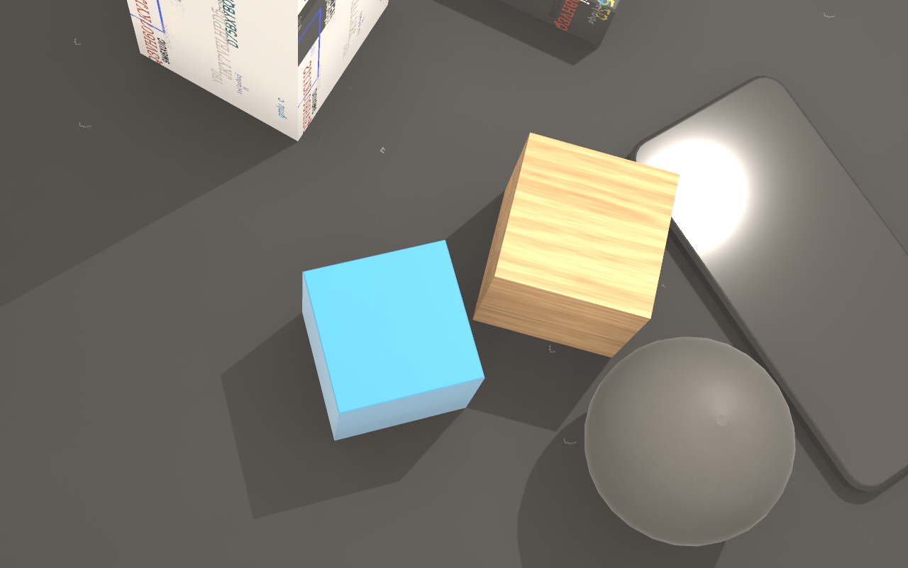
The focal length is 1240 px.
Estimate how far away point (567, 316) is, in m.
0.408
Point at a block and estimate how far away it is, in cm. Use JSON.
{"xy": [390, 339], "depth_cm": 38.3}
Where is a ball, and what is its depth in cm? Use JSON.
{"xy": [689, 441], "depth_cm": 36.6}
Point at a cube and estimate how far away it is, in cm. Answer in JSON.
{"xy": [577, 246], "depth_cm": 39.5}
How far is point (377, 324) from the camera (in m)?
0.384
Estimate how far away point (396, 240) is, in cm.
44.3
